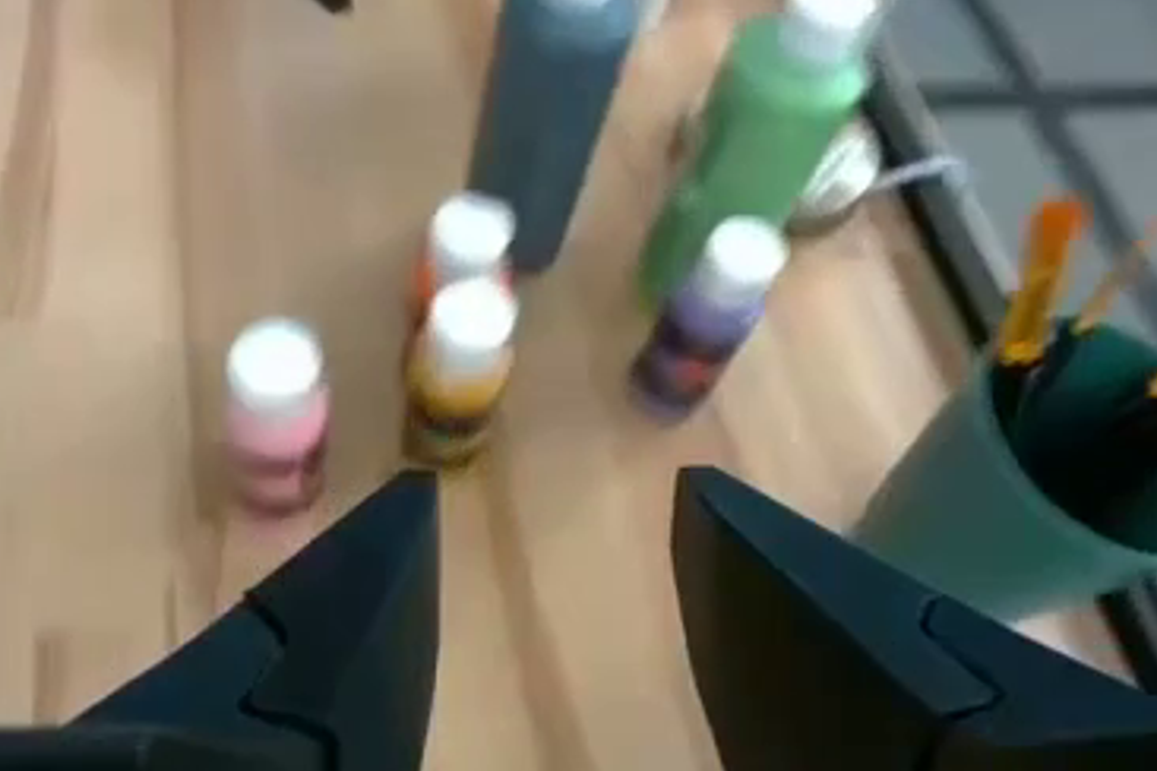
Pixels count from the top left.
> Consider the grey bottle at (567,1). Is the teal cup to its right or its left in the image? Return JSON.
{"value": "right"}
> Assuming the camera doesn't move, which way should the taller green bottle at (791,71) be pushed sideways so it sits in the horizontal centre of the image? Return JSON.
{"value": "left"}
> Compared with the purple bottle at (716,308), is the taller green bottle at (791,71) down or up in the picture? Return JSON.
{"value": "up"}
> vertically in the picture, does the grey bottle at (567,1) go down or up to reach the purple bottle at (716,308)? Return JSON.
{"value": "down"}
